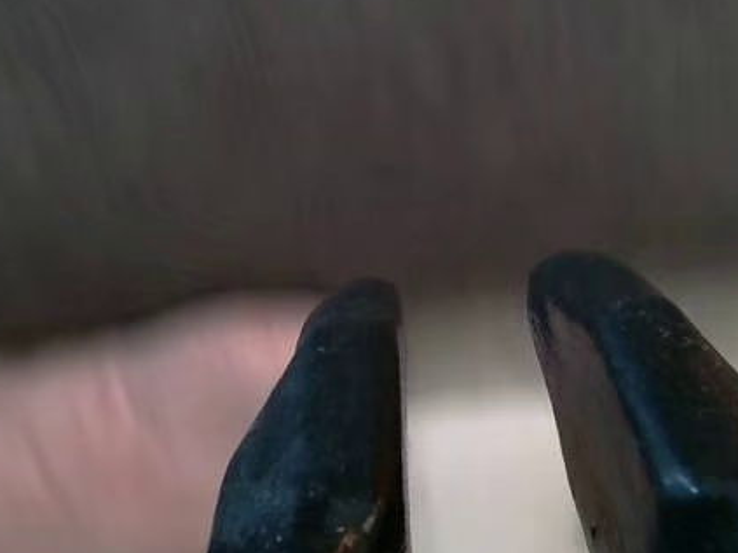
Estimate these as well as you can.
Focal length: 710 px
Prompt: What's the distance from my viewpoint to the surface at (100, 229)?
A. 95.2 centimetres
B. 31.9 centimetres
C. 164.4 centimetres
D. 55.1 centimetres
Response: B

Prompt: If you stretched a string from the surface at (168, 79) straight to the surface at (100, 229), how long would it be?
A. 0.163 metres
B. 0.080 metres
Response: B

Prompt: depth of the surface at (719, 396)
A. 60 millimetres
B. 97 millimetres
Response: A

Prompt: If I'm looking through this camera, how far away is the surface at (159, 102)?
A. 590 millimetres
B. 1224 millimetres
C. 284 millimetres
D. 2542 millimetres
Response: C

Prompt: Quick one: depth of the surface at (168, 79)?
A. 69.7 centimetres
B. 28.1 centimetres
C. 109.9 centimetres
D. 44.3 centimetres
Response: B

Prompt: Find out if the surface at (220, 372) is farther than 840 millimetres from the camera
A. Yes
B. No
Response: B

